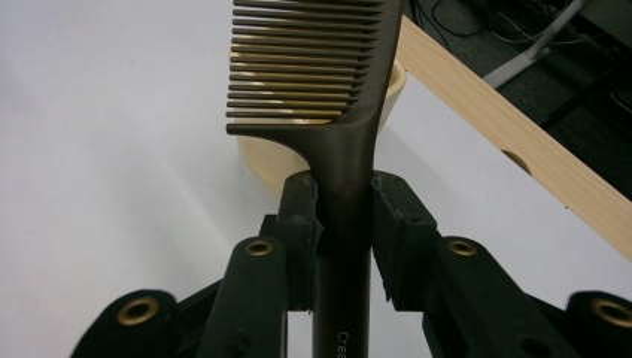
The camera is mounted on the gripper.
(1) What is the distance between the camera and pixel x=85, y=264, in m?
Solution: Close to 0.213 m.
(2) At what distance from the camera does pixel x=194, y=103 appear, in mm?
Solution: Around 286 mm.
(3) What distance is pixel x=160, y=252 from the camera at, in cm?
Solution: Maybe 22.4 cm.
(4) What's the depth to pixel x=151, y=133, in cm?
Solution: Approximately 26.6 cm.
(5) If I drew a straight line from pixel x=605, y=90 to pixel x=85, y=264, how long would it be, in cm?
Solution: Close to 112.5 cm.
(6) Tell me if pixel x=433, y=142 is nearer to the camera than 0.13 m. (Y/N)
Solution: N
